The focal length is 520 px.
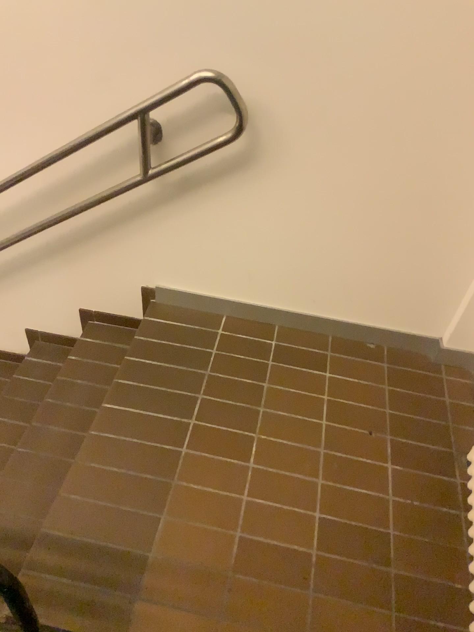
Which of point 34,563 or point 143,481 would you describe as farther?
point 143,481

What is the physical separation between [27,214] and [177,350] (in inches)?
29.2

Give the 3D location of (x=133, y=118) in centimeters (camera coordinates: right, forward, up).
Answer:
(-31, 158, 58)

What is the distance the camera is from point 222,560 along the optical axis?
1334mm

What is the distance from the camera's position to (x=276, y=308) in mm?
1967

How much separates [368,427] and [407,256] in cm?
57

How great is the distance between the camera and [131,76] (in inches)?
58.8

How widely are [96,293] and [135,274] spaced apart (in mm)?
229

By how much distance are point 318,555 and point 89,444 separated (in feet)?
2.39

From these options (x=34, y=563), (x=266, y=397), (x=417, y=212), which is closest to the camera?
(x=34, y=563)

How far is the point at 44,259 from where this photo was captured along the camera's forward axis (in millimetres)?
2039

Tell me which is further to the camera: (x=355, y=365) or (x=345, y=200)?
(x=355, y=365)

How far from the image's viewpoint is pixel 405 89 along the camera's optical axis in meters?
1.37

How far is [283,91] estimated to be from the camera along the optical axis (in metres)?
1.43

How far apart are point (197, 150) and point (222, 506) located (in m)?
1.03

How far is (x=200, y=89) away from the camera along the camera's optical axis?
1.48 meters

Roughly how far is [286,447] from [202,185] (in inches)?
34.2

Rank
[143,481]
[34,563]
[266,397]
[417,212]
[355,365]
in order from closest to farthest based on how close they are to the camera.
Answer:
[34,563], [143,481], [417,212], [266,397], [355,365]

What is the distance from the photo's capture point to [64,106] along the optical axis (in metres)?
1.60

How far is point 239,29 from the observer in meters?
1.36

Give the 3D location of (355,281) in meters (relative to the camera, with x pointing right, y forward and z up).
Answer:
(0.42, 1.82, 0.10)

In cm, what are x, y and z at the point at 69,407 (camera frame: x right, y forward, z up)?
(-60, 187, -35)

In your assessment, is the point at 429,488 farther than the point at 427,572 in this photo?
Yes
